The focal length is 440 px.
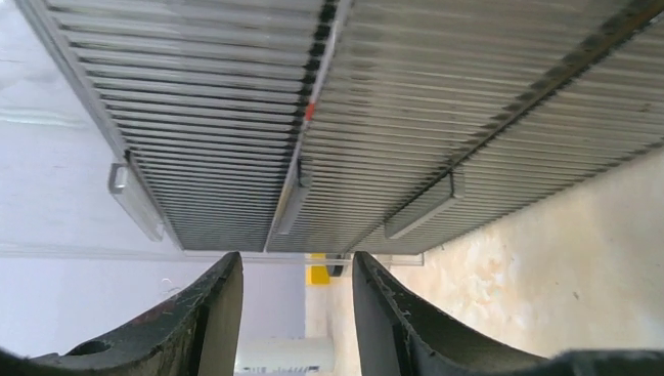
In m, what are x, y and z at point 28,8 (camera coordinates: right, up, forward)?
(-0.050, 0.030, 0.070)

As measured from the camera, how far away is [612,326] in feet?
0.493

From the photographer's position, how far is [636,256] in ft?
0.468

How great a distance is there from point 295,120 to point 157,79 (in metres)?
0.034

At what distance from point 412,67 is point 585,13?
0.030 m

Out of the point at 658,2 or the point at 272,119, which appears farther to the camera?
the point at 272,119

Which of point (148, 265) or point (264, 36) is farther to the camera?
point (148, 265)

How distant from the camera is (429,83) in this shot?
0.097 meters

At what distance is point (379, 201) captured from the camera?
0.178m

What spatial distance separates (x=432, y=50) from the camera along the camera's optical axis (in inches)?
3.36

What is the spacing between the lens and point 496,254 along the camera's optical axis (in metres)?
0.219

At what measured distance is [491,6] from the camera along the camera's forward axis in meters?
0.075

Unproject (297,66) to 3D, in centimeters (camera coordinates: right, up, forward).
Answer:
(-0.7, 2.4, 8.9)

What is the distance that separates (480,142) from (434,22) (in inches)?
2.27

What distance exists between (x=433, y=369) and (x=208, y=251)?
0.745 ft

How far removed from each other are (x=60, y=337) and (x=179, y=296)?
85.0cm

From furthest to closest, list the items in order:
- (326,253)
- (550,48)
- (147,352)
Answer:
(326,253)
(550,48)
(147,352)

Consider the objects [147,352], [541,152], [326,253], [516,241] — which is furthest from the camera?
[326,253]

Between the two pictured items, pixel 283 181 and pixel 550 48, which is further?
pixel 283 181

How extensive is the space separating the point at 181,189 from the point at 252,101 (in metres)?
0.073

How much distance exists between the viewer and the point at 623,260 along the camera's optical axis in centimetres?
14.7

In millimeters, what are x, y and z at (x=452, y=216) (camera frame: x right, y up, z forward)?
(54, -13, 203)

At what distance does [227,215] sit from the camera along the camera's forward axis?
0.644 ft
